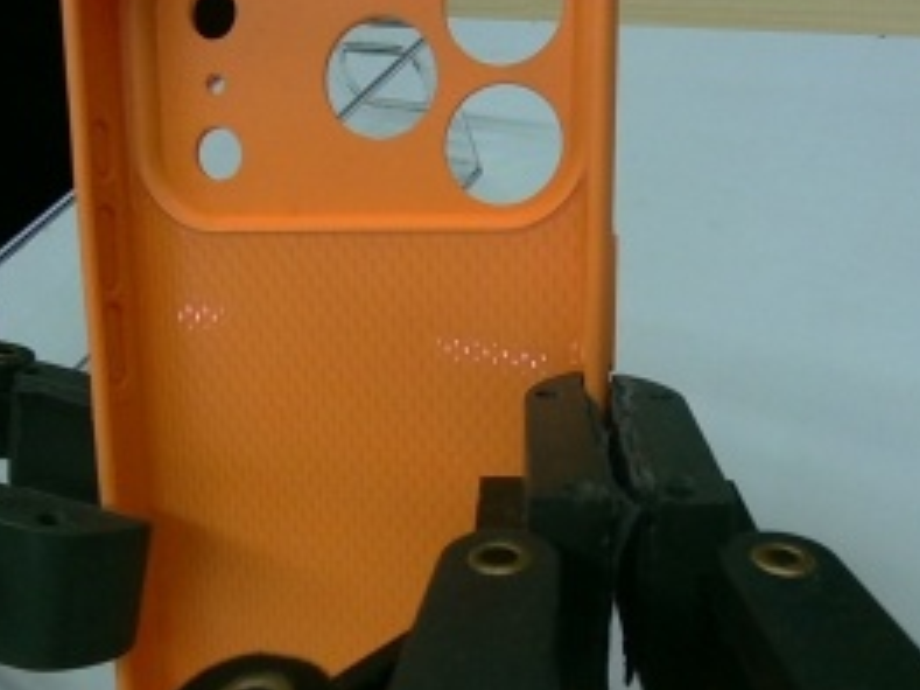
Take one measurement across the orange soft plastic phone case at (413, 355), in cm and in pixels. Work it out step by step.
Real size ≈ 6.8 cm
Edges: (96, 355), (610, 355)
Size in pixels = 610 - 96 = 514 px
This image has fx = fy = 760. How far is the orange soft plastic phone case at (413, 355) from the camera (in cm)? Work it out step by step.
Depth = focal length * real size / size in pixels = 760 * 6.8 / 514 = 10.1 cm
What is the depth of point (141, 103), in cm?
10.1
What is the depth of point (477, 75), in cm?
10.0
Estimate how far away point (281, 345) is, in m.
0.101
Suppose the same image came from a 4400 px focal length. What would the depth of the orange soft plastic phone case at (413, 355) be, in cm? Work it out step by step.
Depth = focal length * real size / size in pixels = 4400 * 6.8 / 514 = 58.2 cm
